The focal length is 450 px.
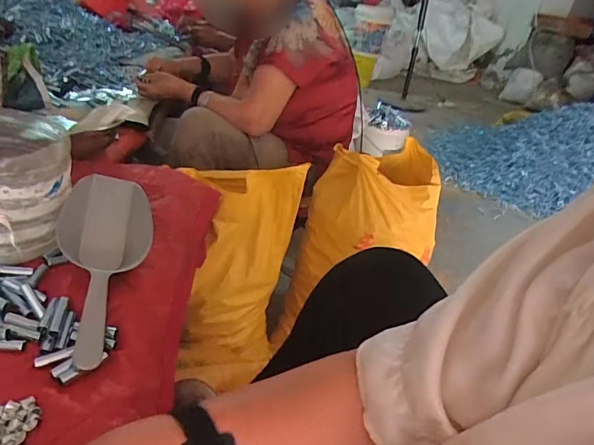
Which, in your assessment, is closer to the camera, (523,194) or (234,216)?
(234,216)

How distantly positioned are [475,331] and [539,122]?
7.905ft

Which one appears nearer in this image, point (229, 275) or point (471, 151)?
point (229, 275)

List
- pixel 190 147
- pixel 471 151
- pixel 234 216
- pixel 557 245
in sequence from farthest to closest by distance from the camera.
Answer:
pixel 471 151, pixel 190 147, pixel 234 216, pixel 557 245

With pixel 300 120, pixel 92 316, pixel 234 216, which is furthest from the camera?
pixel 300 120

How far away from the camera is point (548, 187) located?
2118 mm

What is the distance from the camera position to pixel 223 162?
104.4 centimetres

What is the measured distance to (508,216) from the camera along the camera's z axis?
80.69 inches

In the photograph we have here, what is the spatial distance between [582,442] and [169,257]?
1.702ft

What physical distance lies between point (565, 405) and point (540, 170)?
220.8 cm

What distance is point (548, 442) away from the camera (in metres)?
0.212

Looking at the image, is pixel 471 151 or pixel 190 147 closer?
pixel 190 147

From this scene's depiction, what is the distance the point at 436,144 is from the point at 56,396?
2730 mm

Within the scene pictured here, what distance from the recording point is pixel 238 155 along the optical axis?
3.399ft

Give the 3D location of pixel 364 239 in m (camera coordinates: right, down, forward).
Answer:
(0.133, 0.033, 0.912)

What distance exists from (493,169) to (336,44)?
1474mm

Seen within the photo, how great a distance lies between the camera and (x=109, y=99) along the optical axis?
991 millimetres

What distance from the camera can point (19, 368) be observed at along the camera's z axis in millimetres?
413

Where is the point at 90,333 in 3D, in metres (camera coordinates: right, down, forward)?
(-0.204, 0.110, 0.439)

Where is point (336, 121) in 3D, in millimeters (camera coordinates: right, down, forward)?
(108, -276, 1251)

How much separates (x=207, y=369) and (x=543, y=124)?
2153 millimetres

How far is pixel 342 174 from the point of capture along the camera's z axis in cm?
100.3

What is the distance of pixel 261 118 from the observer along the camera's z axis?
1.110 metres
